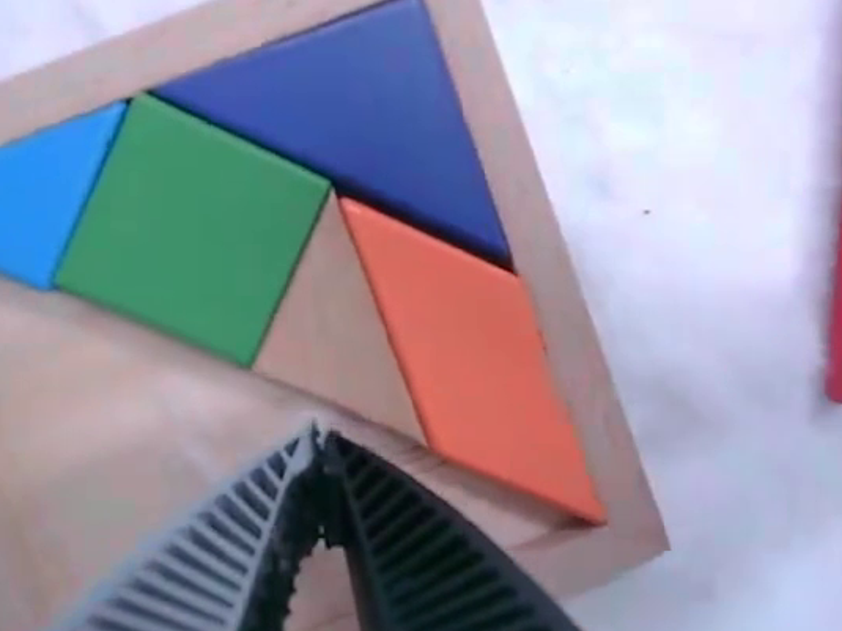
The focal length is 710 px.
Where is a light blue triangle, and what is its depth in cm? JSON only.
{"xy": [8, 200], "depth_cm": 11.8}
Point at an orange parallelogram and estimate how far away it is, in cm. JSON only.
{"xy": [465, 356], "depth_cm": 12.7}
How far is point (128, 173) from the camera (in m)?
0.119
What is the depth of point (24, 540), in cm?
13.0
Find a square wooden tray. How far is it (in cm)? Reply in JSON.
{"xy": [551, 309], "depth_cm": 13.0}
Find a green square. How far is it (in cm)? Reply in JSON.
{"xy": [191, 222], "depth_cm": 12.1}
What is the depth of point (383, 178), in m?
0.124
